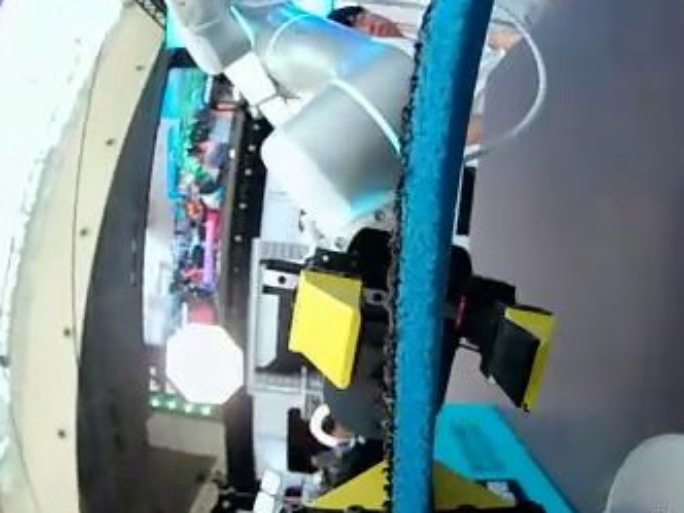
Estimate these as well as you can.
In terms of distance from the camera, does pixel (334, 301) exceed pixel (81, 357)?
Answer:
no
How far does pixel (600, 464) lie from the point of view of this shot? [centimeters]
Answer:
32.3 centimetres
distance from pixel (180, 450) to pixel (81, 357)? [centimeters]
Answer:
216.4 centimetres
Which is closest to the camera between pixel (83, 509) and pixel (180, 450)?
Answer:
pixel (83, 509)
